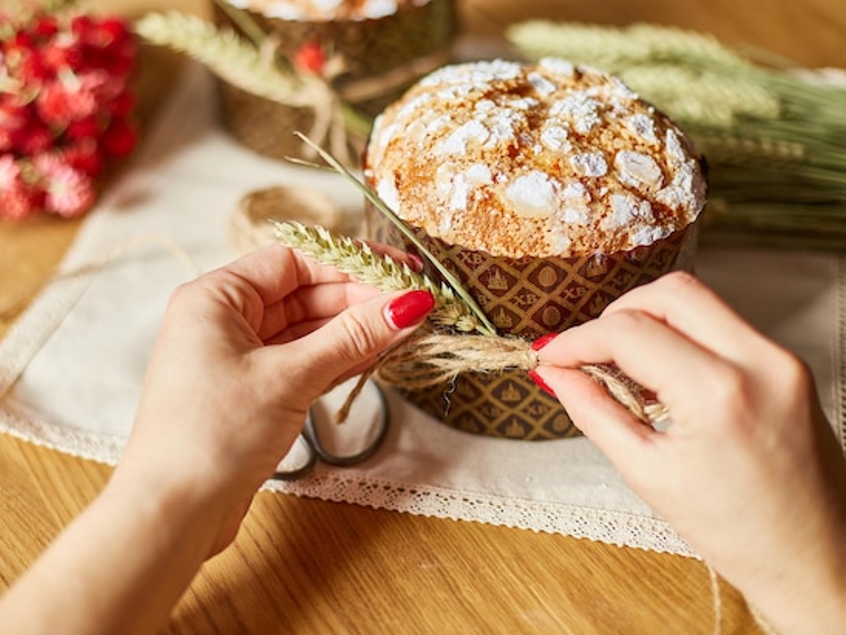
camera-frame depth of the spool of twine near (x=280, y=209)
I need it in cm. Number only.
56.9
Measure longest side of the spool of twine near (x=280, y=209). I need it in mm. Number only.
43
